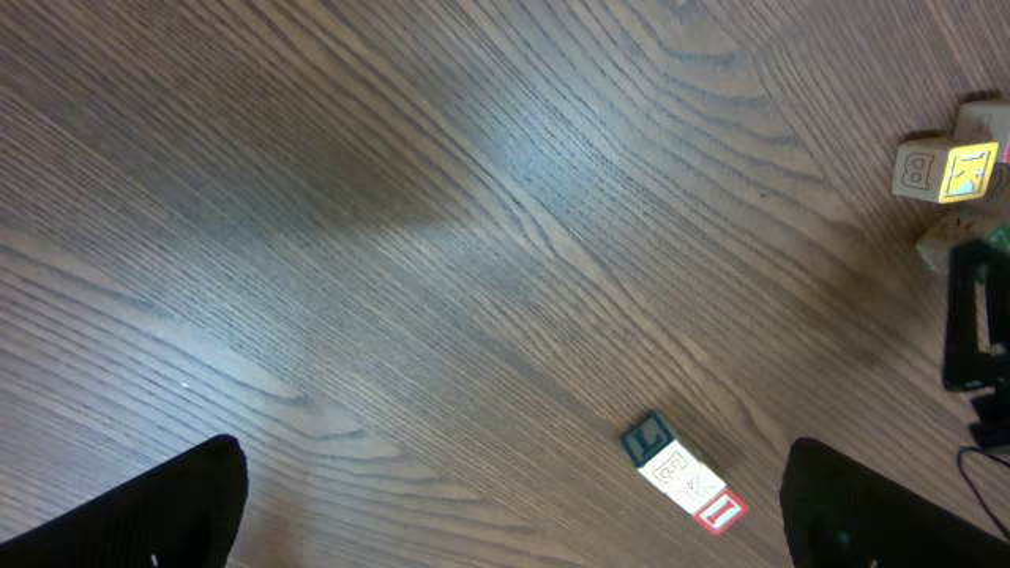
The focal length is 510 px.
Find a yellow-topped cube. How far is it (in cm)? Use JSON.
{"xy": [941, 166], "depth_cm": 26.8}
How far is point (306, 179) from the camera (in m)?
0.240
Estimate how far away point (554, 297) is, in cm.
28.6
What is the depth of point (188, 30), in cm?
21.0
